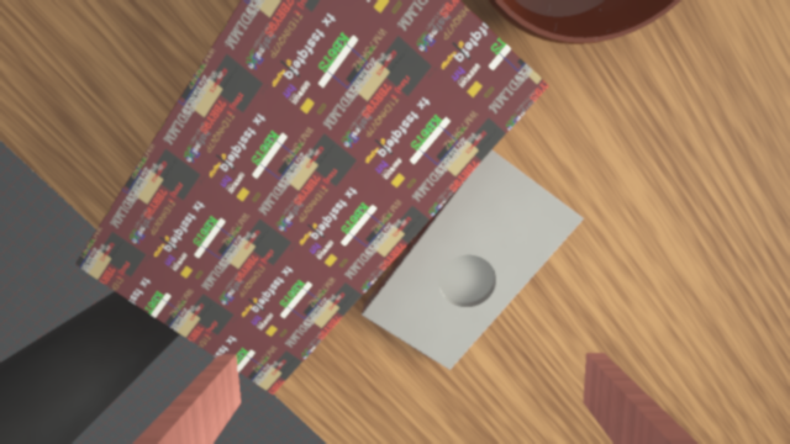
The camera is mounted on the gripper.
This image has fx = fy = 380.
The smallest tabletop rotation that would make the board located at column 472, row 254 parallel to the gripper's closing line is 54°.
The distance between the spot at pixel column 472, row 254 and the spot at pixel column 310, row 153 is 4.2 inches.
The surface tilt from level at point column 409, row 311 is 0°.
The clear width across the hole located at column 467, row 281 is 1.3 inches.
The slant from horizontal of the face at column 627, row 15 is 63°.
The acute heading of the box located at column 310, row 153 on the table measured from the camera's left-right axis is 50°.
